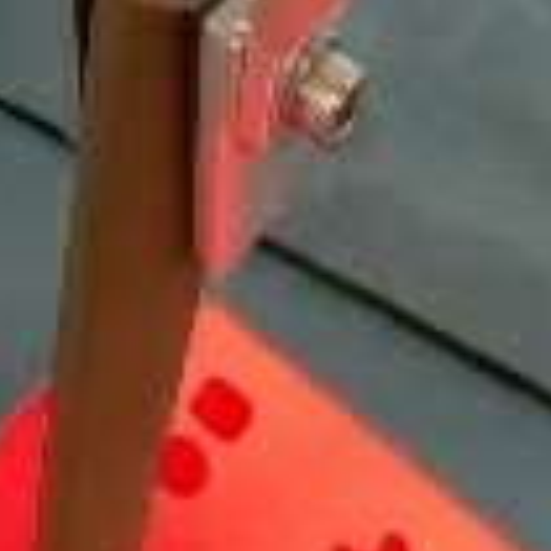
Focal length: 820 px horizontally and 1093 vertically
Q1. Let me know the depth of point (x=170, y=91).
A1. About 0.120 metres.

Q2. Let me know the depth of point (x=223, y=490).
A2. About 0.254 metres.

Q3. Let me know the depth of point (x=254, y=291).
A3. About 0.390 metres.

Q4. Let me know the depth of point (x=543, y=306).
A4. About 0.398 metres.

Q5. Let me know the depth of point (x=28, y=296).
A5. About 0.347 metres.

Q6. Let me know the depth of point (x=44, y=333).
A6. About 0.338 metres.

